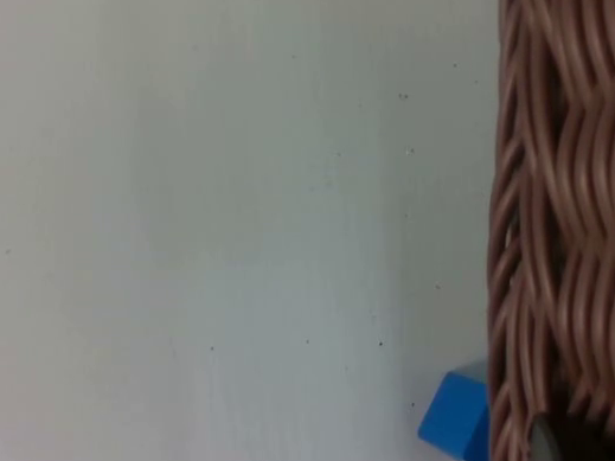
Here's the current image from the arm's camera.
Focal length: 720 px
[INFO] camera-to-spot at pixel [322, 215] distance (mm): 255
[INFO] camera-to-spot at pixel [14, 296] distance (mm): 211
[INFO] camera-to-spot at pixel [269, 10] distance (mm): 243
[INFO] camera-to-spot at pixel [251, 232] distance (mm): 243
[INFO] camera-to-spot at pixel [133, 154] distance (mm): 225
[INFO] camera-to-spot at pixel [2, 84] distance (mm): 208
